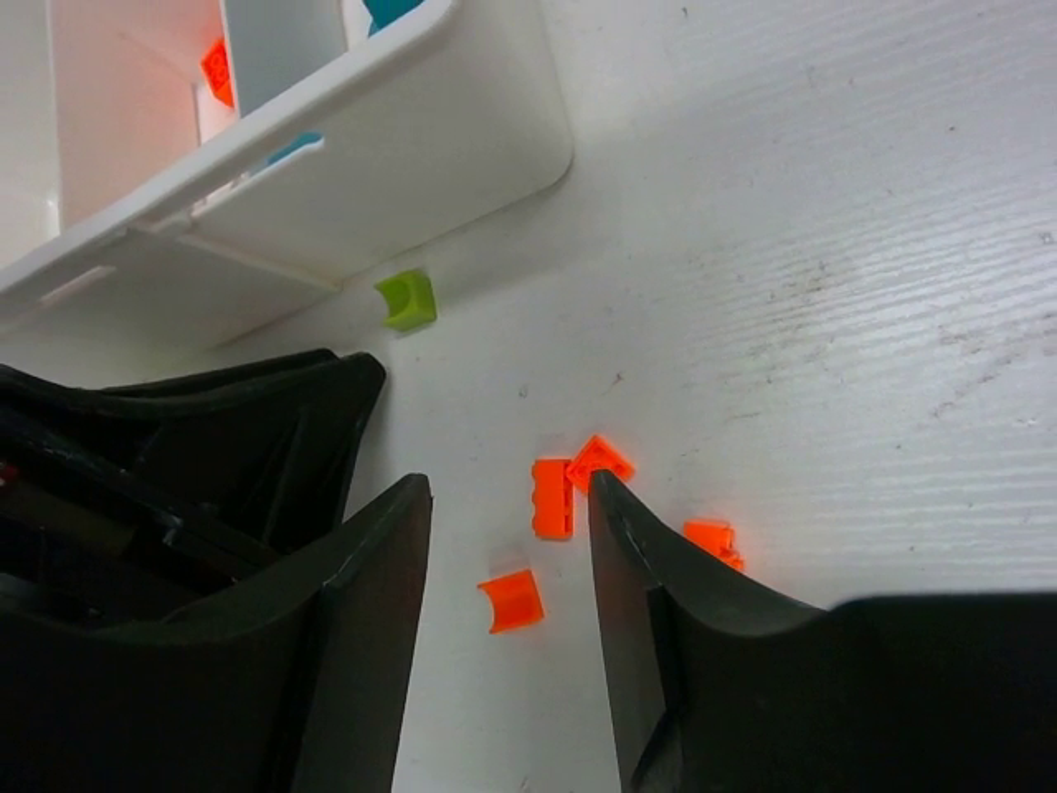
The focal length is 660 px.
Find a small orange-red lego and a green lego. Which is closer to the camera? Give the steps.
Small orange-red lego: pixel (512, 593), depth ≈ 20.6 cm
Green lego: pixel (408, 289), depth ≈ 22.8 cm
Depths: 20.6 < 22.8
Closer: small orange-red lego
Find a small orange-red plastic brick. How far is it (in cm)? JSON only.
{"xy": [597, 455], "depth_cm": 19.8}
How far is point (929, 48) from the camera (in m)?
0.171
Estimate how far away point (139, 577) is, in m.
0.147
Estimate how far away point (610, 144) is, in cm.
20.9
